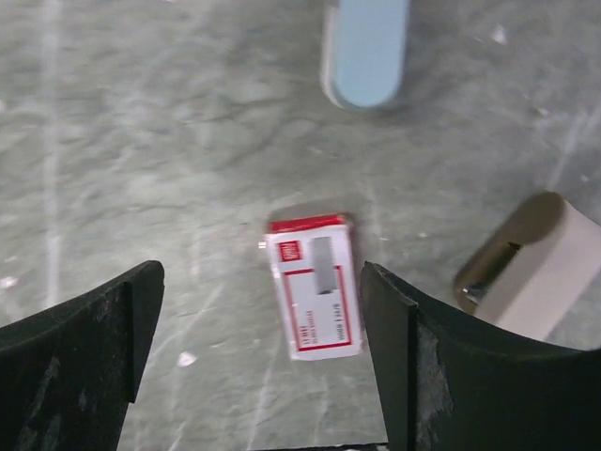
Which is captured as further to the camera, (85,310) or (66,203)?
(66,203)

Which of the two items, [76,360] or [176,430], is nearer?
[76,360]

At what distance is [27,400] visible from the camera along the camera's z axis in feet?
0.229

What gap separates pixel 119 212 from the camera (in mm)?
197

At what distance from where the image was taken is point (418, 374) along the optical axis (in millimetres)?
91

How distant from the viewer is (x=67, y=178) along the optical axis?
7.54 inches

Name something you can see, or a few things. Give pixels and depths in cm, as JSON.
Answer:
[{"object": "table", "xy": [181, 188], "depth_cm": 19.2}, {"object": "beige block", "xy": [534, 266], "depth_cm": 16.6}]

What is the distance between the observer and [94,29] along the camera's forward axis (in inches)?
6.61

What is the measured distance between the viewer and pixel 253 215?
195 millimetres

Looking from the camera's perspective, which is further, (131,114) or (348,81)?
(131,114)

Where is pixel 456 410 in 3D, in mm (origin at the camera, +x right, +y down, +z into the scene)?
(27, 32, 72)

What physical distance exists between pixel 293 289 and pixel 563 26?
155mm

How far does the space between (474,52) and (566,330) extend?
14.5 centimetres

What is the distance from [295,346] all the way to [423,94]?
0.132m

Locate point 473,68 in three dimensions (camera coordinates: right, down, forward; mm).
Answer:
(71, -64, 170)

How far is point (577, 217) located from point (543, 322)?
43 millimetres

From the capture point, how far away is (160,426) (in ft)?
0.807

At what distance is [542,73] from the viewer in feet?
0.559
